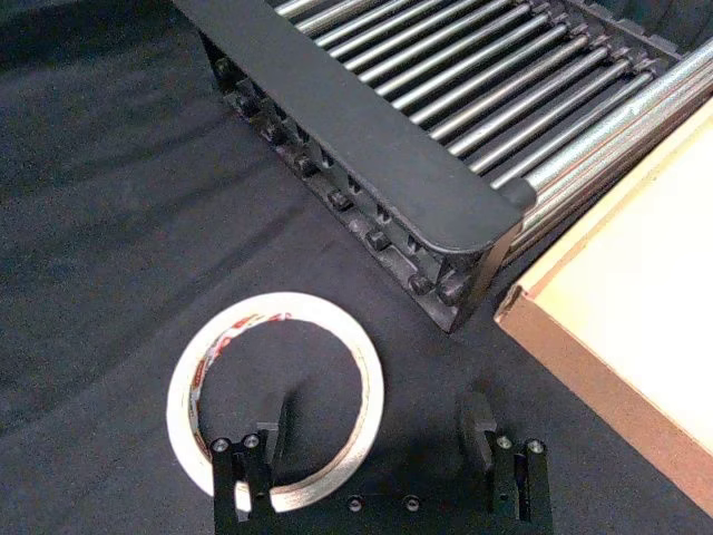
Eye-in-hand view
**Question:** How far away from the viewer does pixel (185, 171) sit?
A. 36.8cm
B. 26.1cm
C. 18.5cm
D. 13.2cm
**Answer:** B

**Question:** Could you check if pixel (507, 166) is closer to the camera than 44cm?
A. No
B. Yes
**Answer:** B

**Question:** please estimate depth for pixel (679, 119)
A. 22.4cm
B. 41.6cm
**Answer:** A

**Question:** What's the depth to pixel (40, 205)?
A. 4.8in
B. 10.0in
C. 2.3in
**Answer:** B

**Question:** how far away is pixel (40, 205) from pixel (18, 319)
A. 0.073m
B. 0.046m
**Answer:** A

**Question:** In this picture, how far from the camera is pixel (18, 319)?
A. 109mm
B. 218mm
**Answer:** B

